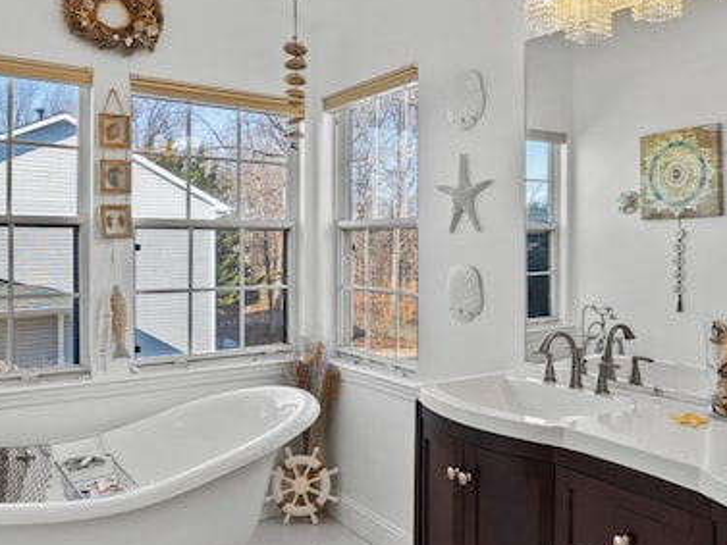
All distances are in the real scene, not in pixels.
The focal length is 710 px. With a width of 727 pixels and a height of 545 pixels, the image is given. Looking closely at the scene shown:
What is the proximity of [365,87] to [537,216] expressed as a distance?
1.38 metres

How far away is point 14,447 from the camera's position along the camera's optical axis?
3098mm

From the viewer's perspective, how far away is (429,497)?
213 cm

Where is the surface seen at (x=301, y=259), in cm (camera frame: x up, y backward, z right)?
(7, -395, -32)

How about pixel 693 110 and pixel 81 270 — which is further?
pixel 81 270

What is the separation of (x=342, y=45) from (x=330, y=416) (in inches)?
75.7

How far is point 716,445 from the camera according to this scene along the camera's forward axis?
147 centimetres

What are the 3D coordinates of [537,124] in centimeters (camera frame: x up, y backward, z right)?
(53, -249, 62)

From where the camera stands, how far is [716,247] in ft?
6.04

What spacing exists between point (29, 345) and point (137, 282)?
53 cm

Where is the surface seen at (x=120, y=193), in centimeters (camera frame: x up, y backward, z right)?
(36, -346, -110)

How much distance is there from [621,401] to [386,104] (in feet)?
6.71

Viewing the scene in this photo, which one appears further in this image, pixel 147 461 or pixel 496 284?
pixel 147 461

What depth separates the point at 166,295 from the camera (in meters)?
3.65

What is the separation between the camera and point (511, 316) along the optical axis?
8.65ft

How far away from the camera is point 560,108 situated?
2.39 metres

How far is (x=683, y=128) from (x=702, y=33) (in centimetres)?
27

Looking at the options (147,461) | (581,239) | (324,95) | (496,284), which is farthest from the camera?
(324,95)

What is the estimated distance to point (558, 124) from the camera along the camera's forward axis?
238 cm

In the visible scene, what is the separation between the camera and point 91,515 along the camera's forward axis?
234 centimetres

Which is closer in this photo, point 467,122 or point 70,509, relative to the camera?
point 70,509

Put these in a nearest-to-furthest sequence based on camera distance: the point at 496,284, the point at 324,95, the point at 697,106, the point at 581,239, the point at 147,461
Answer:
the point at 697,106 → the point at 581,239 → the point at 496,284 → the point at 147,461 → the point at 324,95

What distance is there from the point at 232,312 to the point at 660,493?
273cm
